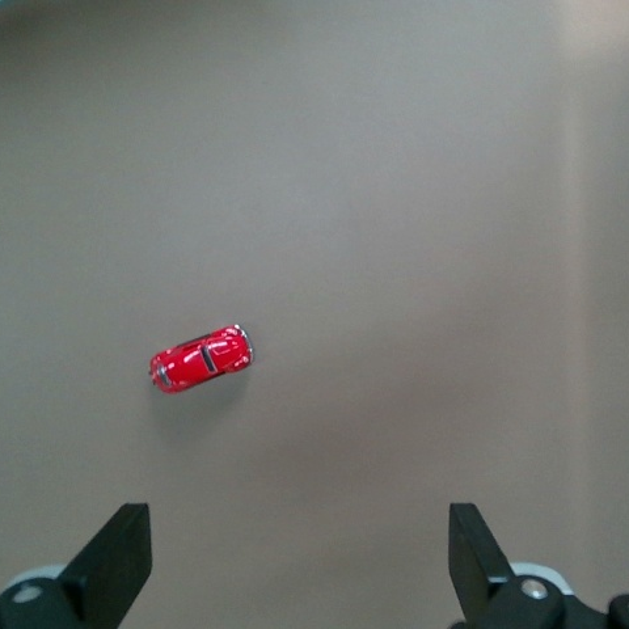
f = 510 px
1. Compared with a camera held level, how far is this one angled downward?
84 degrees
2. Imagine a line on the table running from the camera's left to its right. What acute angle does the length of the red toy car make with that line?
21 degrees
